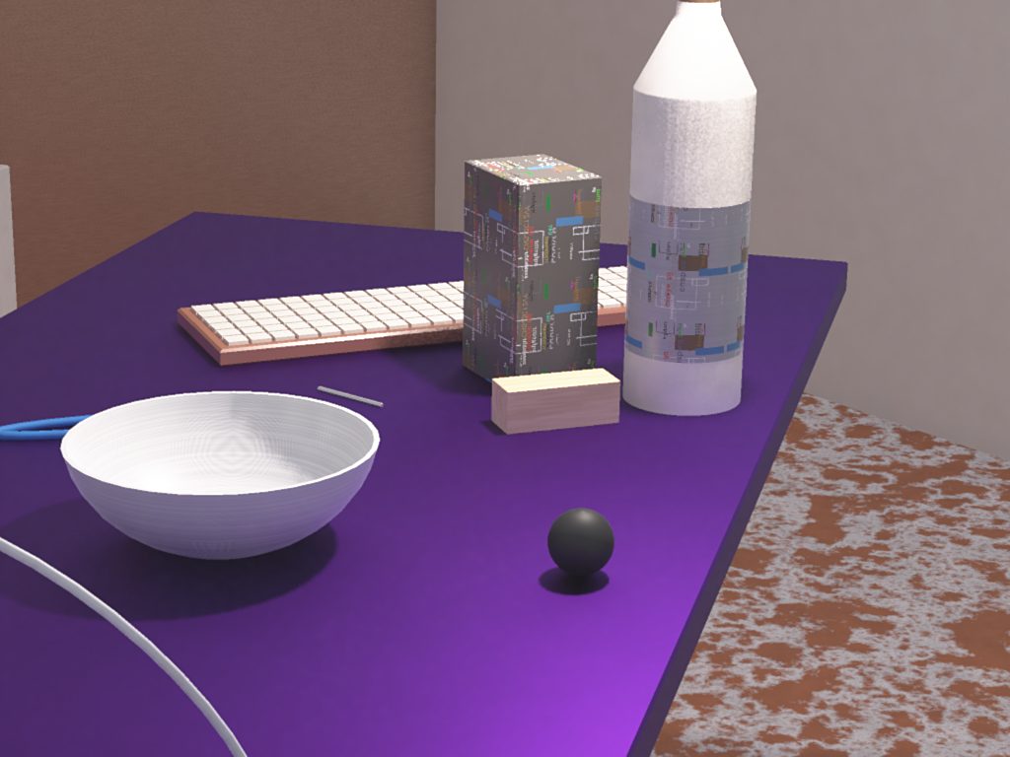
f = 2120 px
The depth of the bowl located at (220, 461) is 1.37 meters.
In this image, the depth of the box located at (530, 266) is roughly 1.55 meters.
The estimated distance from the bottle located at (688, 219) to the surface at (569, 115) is 3.45 meters.
